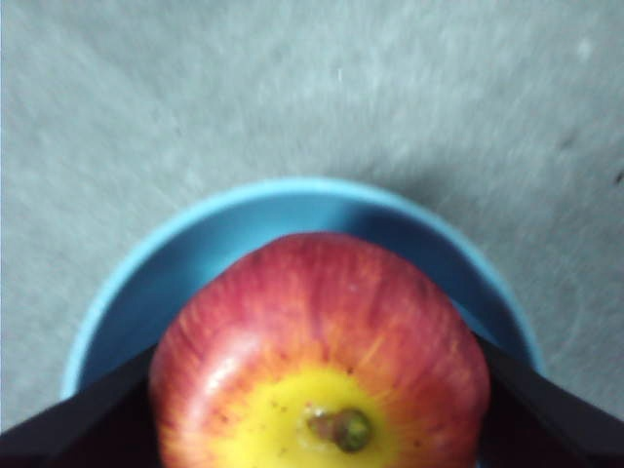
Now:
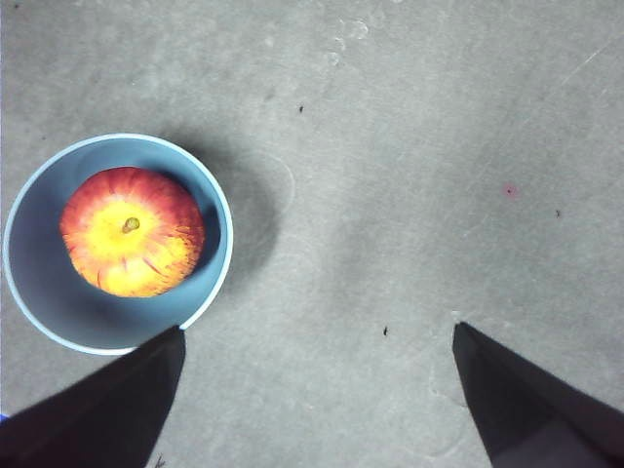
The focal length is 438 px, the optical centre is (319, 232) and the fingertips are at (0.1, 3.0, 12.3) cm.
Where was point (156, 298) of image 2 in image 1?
out of view
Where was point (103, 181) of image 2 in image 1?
[289, 279]
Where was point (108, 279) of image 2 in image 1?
out of view
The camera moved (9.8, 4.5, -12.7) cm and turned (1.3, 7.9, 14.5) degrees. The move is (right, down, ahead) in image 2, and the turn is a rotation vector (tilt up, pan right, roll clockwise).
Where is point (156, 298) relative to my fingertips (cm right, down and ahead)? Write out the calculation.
Same point in image 1: out of view, so can't triangulate
Depth by eye ≈ 27.3 cm
Right of the camera = (x - centre x) · depth / focal length = (156 - 319) · 27.3 / 438 = -10.2 cm
Down from the camera = (y - centre y) · depth / focal length = (298 - 232) · 27.3 / 438 = 4.1 cm
From the fingertips = (right, down, depth) - fingertips = (-10.2, 4.1, 27.3) - (0.1, 3.0, 12.3) = (-10.3, 1.1, 15.0) cm
Between the fingers? no
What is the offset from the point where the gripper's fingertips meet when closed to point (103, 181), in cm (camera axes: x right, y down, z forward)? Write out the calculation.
Same point in image 1: (289, 279)
Lens distortion: small
Corrected for the turn = (289, 279) rotated by (-1.3, -7.9, -14.5) degrees = (242, 304)
Shift in x = 242 - 103 = 139 px
Pixels from centre = 242 - 319 = -77 px
Depth = (focal length · move right - pixels from centre · move ahead) / shift = (438 · 9.8 - (-77) · (-12.7)) / 139 = (4292.4 - 977.9) / 139 = 3314.5 / 139 = 23.8 cm
Right of the camera ≈ -11.6 cm
Down from the camera ≈ -2.7 cm
From the fingertips = (right, down, depth) - fingertips = (-11.6, -2.7, 23.8) - (0.1, 3.0, 12.3) = (-11.7, -5.7, 11.5) cm
Between the fingers? no
